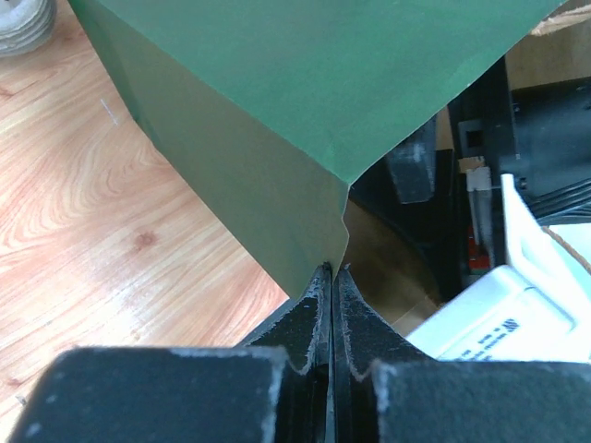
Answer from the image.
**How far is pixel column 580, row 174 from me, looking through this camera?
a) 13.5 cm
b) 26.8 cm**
a

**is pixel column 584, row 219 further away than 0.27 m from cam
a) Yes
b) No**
b

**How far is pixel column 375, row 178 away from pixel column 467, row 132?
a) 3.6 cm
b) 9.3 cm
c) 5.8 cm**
b

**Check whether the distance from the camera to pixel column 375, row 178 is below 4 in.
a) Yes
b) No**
b

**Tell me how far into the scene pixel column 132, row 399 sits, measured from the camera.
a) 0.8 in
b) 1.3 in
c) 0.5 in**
b

